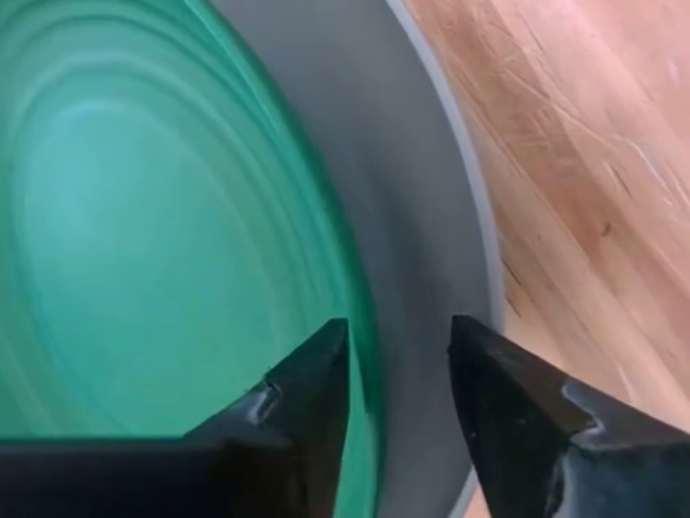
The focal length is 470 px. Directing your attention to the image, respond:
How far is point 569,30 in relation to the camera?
156mm

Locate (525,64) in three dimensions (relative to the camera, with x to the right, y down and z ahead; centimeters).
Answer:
(6.5, -7.0, 16.5)

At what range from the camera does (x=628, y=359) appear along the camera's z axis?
16.9 centimetres

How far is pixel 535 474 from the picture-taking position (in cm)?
6.9

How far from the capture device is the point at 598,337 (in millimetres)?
173

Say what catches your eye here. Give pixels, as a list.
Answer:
- dark green plate (118, 229)

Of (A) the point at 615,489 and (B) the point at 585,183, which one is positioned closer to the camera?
(A) the point at 615,489

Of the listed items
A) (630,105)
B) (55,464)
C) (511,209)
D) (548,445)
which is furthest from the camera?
(511,209)

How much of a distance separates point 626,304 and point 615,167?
50 millimetres

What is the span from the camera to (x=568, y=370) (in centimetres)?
18.2

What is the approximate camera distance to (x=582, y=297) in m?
0.173

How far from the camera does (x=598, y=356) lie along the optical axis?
0.175 meters

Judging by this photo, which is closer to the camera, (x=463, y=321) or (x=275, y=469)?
(x=275, y=469)

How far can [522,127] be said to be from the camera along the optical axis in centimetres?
17.0

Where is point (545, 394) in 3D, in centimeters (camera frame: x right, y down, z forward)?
(3.0, 2.0, 6.7)

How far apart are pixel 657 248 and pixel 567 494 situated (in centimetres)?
12.9

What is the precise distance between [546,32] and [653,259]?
8.8 cm

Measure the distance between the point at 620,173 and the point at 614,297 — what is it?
45 mm
